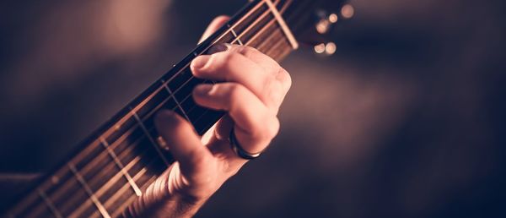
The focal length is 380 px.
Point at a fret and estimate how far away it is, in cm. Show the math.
Position in the image: (121, 167)
Edge pixels: (100, 138), (140, 195)
Size in the image = √((140 - 100)² + (195 - 138)²) = 70 px
True size ≈ 4.4 cm
Depth = focal length · true size / size in the image = 380 · 4.4 / 70 = 23.9 cm
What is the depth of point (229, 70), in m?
0.24
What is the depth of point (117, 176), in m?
0.23
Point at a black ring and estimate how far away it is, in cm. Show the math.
Position in the image: (240, 149)
Edge pixels: (228, 138), (252, 159)
Size in the image = √((252 - 228)² + (159 - 138)²) = 32 px
True size ≈ 2.2 cm
Depth = focal length · true size / size in the image = 380 · 2.2 / 32 = 26.1 cm
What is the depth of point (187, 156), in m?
0.24
